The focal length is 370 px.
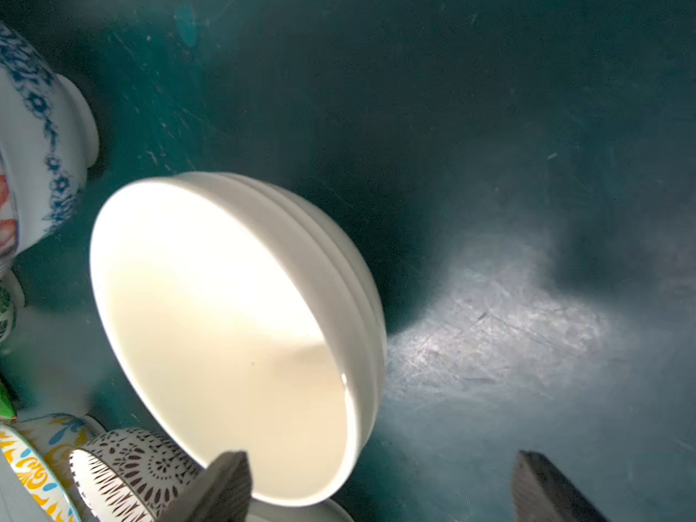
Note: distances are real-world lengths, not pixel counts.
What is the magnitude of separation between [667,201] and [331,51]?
0.12m

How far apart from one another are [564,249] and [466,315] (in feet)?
0.14

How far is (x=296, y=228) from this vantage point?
11.1cm

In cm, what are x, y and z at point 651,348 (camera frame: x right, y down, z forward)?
(10.2, 2.7, 11.6)

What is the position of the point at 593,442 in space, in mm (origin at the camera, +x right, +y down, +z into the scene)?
(96, 66, 137)

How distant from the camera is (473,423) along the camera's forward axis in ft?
0.53

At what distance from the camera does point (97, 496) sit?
292mm

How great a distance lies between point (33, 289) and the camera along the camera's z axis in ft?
1.15

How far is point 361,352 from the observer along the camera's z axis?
4.30 inches

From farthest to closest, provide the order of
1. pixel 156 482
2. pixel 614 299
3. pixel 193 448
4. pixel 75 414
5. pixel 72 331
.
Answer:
pixel 75 414 > pixel 72 331 > pixel 156 482 > pixel 193 448 > pixel 614 299

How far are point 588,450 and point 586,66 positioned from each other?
130 mm

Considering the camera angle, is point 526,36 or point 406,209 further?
point 406,209

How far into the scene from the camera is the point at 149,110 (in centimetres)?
19.5

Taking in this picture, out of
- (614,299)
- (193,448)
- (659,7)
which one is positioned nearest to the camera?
(659,7)

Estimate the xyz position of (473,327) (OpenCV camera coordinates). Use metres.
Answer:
(0.052, 0.025, 0.146)

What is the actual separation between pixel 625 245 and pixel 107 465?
307mm

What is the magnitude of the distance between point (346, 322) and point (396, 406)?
0.09m

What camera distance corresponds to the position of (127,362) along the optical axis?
0.523 ft

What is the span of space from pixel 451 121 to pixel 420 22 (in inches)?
1.21

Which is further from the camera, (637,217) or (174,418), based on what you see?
(174,418)

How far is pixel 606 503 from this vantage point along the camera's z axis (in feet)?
0.47

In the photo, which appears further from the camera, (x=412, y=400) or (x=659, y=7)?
(x=412, y=400)

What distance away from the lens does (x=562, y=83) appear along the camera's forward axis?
0.11 meters
